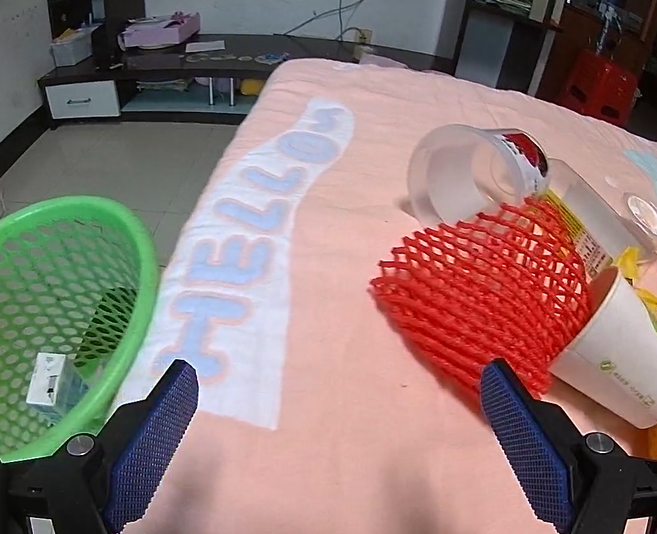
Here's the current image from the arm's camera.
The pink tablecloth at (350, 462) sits 0.173 m from the camera.
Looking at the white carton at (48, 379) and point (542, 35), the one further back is point (542, 35).
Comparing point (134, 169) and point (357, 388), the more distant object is point (134, 169).
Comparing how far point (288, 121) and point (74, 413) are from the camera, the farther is point (288, 121).
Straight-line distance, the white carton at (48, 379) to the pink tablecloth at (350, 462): 0.349 m.
